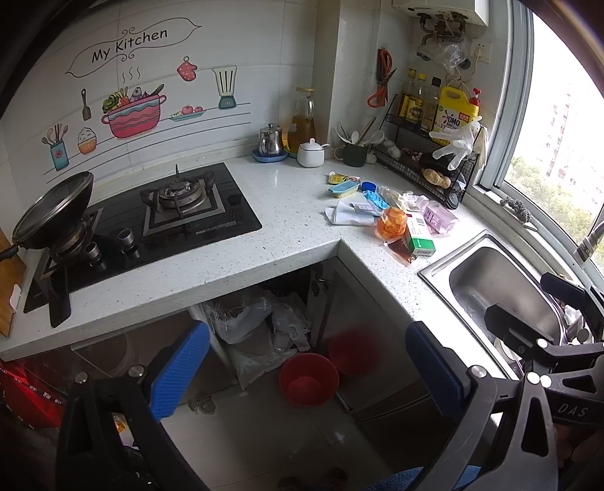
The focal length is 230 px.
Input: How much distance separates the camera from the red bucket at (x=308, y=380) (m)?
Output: I'd say 0.941 m.
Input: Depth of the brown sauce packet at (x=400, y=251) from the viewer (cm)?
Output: Approximately 46.6 cm.
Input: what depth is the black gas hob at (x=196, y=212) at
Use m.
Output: 0.512 m from the camera.
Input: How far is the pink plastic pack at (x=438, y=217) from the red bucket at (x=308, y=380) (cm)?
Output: Just about 86.0 cm.
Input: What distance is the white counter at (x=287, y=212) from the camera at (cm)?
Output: About 55.4 cm.
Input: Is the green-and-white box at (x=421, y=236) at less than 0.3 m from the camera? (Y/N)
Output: N.
